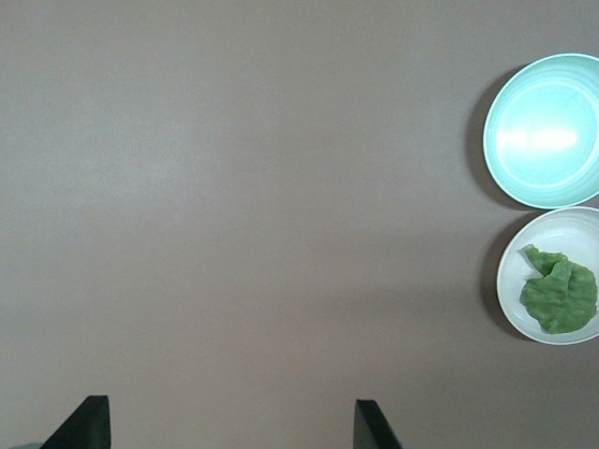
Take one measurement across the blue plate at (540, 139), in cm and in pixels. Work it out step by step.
Real size ≈ 19.3 cm
Edge pixels: (541, 59), (541, 207)
Size in the image = 207 - 59 = 148 px
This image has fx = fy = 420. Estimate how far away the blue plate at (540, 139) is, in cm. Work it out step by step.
Distance = focal length × real size / size in the image = 420 × 19.3 / 148 = 54.8 cm
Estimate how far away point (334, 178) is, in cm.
58.9
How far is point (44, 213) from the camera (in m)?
0.609
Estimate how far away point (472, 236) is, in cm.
59.7
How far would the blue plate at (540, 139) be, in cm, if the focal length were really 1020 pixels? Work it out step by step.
Distance = focal length × real size / size in the image = 1020 × 19.3 / 148 = 133.0 cm
